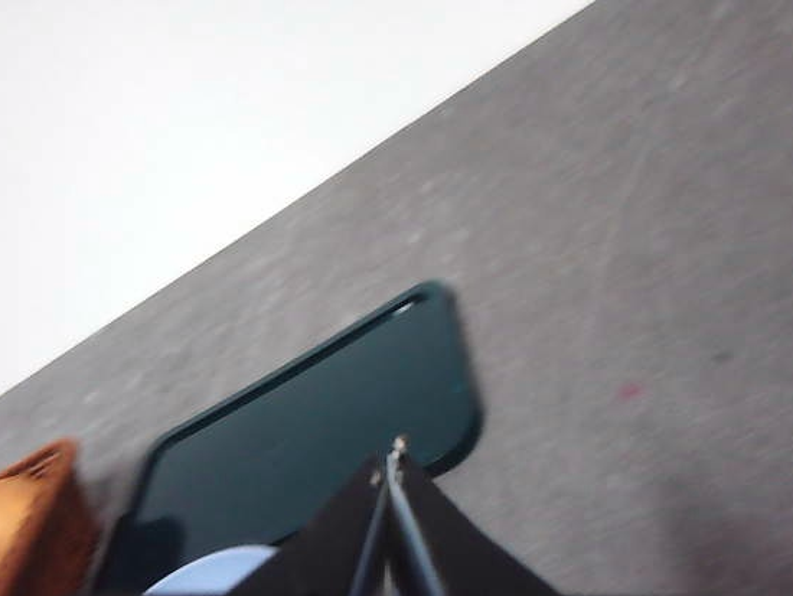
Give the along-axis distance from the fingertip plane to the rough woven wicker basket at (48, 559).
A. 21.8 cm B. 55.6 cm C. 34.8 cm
A
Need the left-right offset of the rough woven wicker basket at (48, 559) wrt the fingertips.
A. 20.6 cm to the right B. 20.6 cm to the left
B
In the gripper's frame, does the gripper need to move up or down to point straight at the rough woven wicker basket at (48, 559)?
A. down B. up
A
